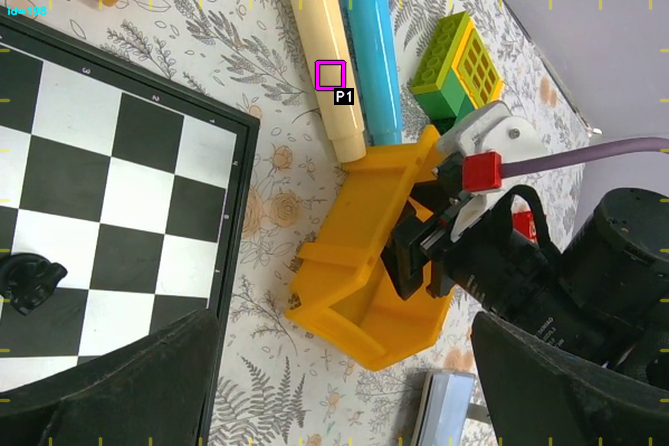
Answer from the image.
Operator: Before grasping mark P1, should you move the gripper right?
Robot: No.
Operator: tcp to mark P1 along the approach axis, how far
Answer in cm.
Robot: 23.9cm.
